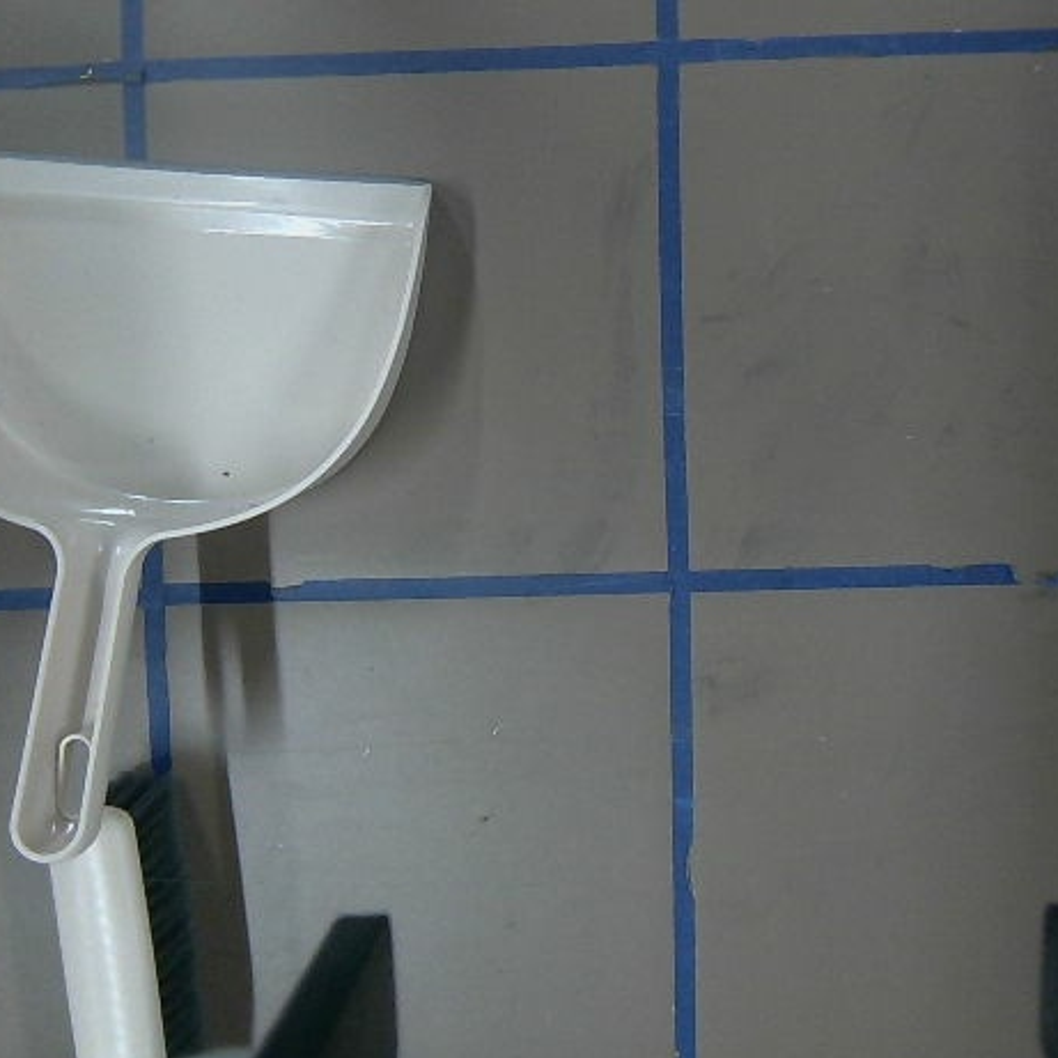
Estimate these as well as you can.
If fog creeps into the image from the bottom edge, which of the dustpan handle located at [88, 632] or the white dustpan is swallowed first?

The dustpan handle

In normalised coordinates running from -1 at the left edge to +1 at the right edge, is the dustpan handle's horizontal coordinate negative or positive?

Negative

